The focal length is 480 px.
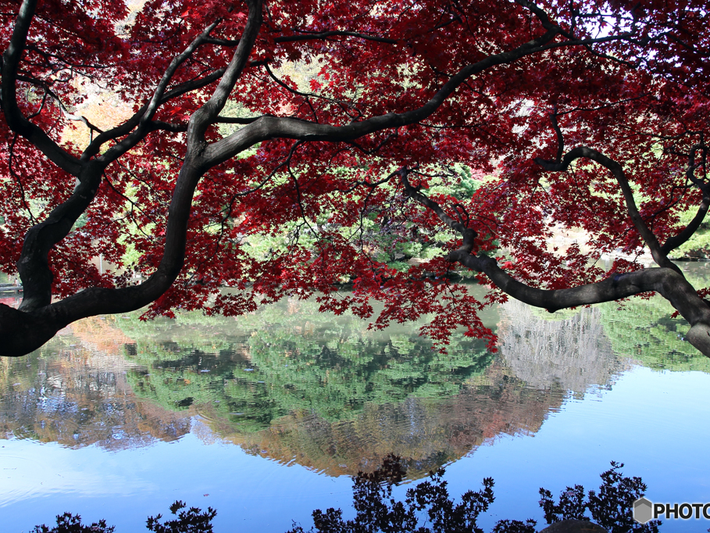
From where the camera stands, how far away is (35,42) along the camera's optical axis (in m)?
3.75

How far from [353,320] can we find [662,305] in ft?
25.4

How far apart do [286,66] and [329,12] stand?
32119mm

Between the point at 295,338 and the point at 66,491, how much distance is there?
537cm

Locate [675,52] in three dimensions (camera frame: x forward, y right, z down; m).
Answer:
(3.38, 2.30, -1.54)

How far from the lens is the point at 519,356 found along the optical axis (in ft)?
26.8

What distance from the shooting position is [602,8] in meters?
3.40

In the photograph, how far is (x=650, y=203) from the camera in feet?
18.7

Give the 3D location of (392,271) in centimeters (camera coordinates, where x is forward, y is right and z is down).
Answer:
(633, 50, 7)

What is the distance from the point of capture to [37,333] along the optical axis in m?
1.83

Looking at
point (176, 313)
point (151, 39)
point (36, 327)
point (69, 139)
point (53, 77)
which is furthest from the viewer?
point (69, 139)

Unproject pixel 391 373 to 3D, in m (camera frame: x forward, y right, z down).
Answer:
(7.29, 0.56, 1.62)

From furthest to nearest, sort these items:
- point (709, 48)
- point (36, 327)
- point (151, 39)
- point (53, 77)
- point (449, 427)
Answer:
1. point (53, 77)
2. point (449, 427)
3. point (151, 39)
4. point (709, 48)
5. point (36, 327)

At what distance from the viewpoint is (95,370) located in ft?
24.7

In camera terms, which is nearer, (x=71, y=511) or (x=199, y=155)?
(x=199, y=155)

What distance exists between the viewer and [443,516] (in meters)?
3.54

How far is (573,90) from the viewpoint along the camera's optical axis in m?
3.92

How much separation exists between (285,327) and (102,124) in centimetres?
1894

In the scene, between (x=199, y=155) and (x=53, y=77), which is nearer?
(x=199, y=155)

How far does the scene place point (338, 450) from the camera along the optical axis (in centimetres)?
495

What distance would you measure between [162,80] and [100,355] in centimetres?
690

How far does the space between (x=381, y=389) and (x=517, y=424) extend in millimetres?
1894

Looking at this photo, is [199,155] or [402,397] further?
[402,397]
